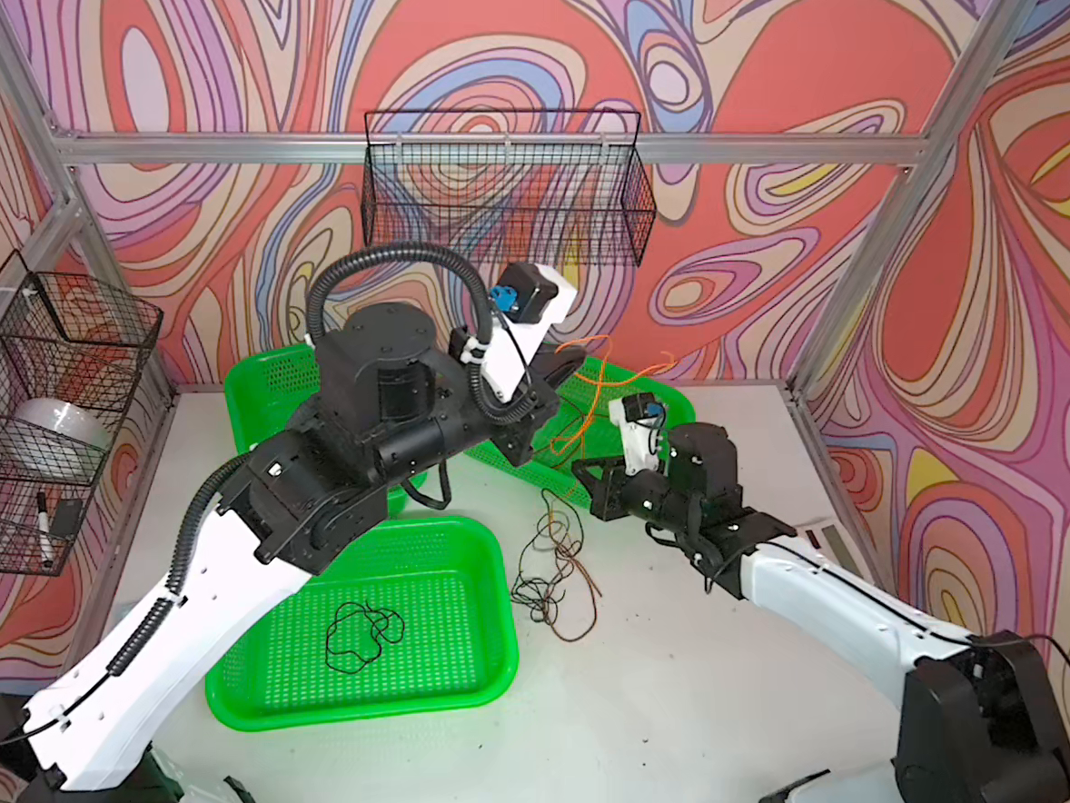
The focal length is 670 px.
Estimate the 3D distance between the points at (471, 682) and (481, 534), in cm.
19.7
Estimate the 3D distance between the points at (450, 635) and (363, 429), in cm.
58.1
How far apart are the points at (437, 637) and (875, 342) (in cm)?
84.5
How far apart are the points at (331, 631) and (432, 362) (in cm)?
60.7
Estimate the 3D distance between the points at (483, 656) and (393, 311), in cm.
61.0
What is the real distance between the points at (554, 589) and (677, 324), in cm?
55.0
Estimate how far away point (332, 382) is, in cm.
39.8
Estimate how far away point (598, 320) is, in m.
1.189
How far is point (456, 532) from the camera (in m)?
0.937
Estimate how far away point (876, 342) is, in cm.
107.4
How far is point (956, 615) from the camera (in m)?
0.892
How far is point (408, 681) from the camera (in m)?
0.879
